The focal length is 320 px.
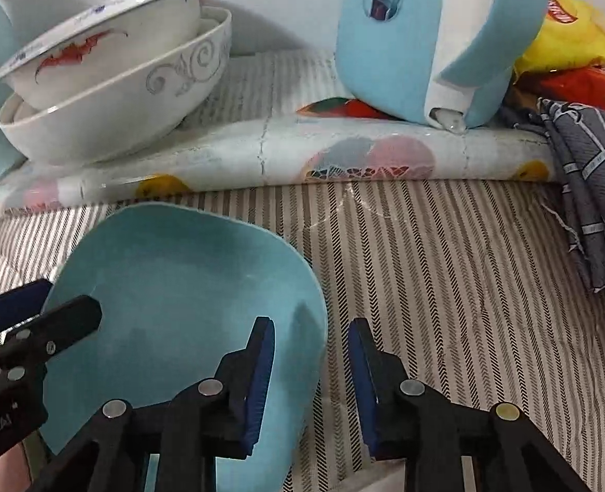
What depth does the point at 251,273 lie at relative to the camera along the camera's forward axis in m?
0.149

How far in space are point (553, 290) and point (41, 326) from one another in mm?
273

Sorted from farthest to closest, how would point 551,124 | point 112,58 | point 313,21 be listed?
point 313,21 → point 551,124 → point 112,58

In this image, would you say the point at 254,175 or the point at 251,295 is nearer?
the point at 251,295

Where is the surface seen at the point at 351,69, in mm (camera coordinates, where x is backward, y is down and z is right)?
(-213, -133, 36)

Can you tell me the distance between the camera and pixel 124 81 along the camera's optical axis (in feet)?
0.415

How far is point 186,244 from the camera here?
0.155 m

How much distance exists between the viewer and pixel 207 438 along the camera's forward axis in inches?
2.48

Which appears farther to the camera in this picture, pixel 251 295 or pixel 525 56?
pixel 525 56

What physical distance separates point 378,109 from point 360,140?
72 mm

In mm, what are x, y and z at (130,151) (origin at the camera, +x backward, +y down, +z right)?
(-178, -60, -111)

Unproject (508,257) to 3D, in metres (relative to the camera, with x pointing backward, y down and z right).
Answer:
(-0.167, 0.007, 0.126)

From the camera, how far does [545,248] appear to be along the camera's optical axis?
0.169 m

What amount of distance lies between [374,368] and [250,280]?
8.0cm

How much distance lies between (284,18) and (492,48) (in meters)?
0.228

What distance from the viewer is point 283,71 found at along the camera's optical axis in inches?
10.27

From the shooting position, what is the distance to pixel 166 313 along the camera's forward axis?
14.9 cm

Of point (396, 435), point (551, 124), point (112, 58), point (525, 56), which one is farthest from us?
point (525, 56)

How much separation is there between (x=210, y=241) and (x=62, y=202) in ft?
0.419

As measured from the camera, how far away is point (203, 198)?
0.189 metres

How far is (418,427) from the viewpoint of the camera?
0.208ft

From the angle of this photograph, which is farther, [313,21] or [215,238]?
[313,21]

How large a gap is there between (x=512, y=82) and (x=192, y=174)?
275mm
